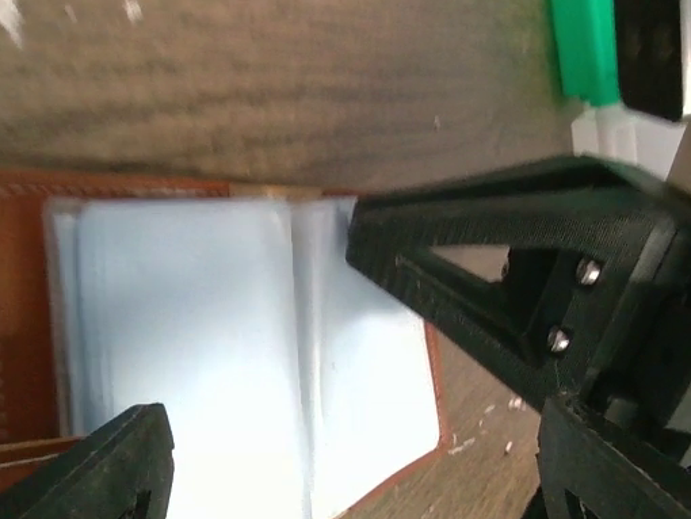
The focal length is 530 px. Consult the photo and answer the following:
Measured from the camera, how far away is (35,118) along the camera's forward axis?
10.4 cm

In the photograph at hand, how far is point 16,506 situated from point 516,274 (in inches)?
5.84

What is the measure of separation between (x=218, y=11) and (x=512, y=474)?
10.80 inches

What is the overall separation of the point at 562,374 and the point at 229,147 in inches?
4.21

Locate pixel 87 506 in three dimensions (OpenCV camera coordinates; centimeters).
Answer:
(-3.3, 3.1, 6.8)

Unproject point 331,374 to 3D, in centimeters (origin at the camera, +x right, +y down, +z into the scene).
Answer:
(-0.4, 3.4, 16.0)

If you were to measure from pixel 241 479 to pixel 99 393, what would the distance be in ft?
0.149

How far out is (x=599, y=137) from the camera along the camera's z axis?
1.218ft

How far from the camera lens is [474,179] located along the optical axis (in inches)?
6.48

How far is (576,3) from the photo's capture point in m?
0.348

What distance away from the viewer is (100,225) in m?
0.099

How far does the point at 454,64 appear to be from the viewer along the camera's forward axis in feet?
0.822

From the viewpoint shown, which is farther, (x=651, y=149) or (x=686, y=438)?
(x=651, y=149)

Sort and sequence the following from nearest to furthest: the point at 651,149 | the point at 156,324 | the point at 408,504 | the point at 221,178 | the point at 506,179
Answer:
the point at 156,324 < the point at 221,178 < the point at 506,179 < the point at 408,504 < the point at 651,149

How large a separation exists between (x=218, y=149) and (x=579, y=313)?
0.102 meters

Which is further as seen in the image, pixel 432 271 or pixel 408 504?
pixel 408 504

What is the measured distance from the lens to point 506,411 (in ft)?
0.956

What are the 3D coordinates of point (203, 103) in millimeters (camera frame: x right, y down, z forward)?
(-37, -40, 136)

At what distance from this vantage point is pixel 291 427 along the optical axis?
144mm

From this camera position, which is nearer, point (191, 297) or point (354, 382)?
point (191, 297)

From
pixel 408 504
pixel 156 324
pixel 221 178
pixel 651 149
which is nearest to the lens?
pixel 156 324

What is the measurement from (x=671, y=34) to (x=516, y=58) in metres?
0.201

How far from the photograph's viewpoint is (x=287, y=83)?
0.527ft
